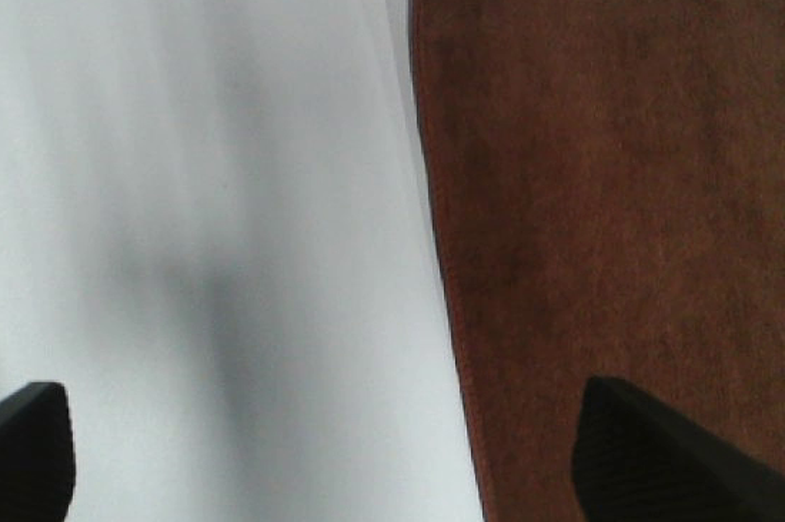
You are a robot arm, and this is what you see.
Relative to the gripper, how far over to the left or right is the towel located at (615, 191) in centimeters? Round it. Right by 10 cm
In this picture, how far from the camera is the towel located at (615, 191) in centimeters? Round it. 24 cm
